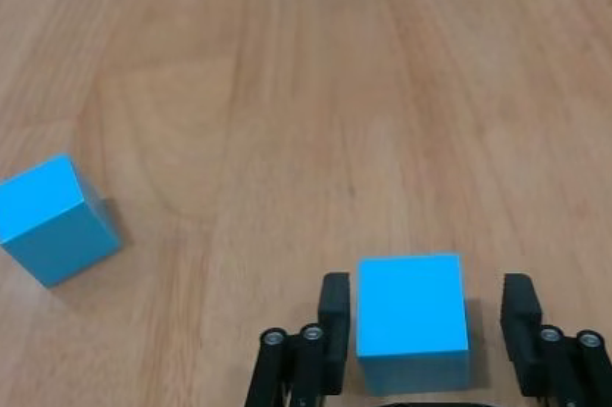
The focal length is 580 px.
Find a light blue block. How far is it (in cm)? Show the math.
Position in the image: (53, 225)
Edges: (25, 172), (75, 272)
Span in the image = √((75 - 25)² + (272 - 172)²) = 112 px
Actual span ≈ 4.2 cm
Distance = focal length × actual span / span in the image = 580 × 4.2 / 112 = 21.8 cm
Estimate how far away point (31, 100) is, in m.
0.295
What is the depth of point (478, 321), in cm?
18.9
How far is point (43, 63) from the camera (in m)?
0.316
